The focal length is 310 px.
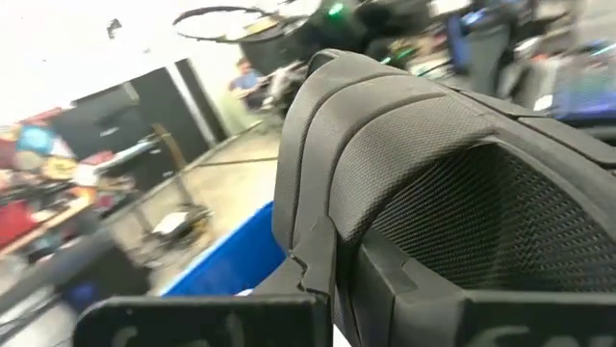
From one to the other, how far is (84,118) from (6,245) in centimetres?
123.5

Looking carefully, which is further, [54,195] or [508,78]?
[54,195]

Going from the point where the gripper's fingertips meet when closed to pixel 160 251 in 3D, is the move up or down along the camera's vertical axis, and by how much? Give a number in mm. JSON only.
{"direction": "down", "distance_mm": 751}

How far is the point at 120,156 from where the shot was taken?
2.959 meters

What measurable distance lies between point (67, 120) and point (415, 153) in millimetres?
3485

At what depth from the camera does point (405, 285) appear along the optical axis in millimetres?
61

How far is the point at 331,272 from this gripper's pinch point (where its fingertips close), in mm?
42

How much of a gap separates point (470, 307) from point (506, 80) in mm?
607

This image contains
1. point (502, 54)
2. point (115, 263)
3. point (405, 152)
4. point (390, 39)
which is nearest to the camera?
point (405, 152)

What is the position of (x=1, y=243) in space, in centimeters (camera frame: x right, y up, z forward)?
(-209.0, -45.2, 208.9)

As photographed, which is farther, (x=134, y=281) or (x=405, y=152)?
(x=134, y=281)

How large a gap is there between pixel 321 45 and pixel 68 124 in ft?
10.701

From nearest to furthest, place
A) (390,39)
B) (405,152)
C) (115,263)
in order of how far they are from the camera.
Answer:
1. (405,152)
2. (390,39)
3. (115,263)

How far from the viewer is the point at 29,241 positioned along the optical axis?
2.220 meters

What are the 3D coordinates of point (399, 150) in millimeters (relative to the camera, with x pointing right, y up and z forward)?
(26, 7, 89)

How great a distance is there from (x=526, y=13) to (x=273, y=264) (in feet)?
1.976

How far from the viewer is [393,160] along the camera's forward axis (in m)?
0.089

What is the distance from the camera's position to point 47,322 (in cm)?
268.9

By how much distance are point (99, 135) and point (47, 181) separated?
0.578 metres

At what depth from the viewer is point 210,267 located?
49.6 cm

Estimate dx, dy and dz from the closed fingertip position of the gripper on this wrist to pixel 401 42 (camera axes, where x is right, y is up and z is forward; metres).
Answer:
(0.093, 0.170, 0.243)

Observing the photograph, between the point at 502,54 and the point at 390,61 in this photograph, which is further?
the point at 502,54

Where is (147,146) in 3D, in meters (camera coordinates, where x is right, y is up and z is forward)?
(-1.595, 0.288, 3.034)

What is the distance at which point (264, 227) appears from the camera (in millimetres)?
578

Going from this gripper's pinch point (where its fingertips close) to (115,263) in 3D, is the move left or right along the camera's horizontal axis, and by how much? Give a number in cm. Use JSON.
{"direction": "left", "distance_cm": 154.4}

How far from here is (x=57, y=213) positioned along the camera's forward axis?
2.462 meters

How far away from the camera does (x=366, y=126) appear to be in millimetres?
102
